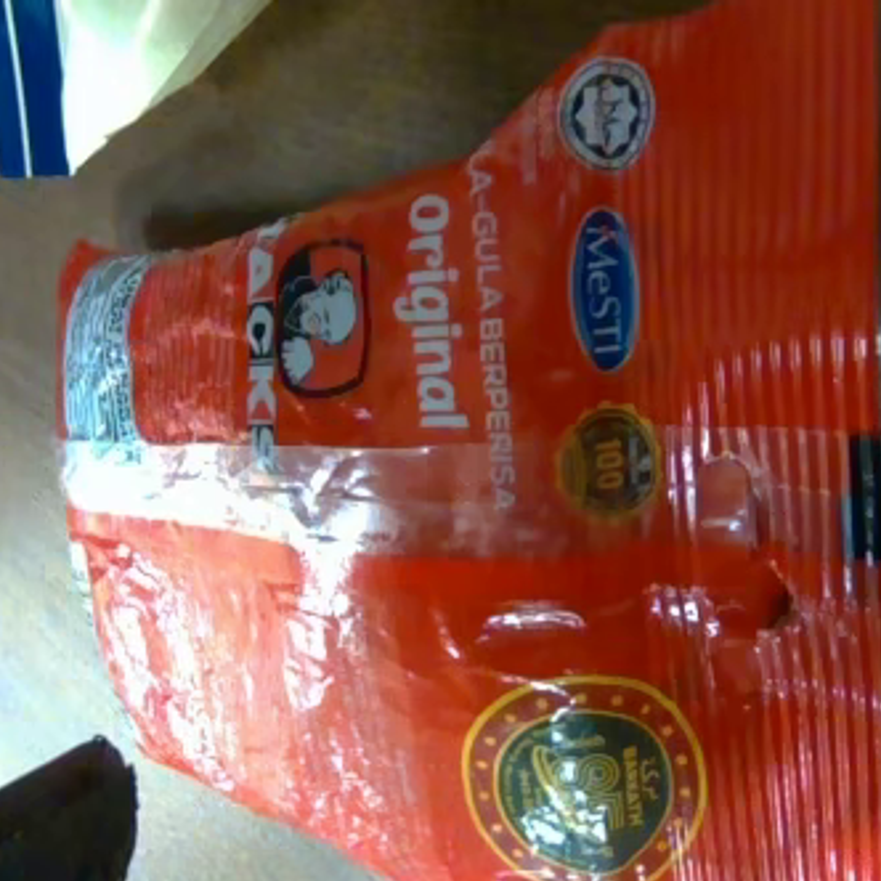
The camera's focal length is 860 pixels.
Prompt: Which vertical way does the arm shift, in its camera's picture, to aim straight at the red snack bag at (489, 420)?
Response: Up.

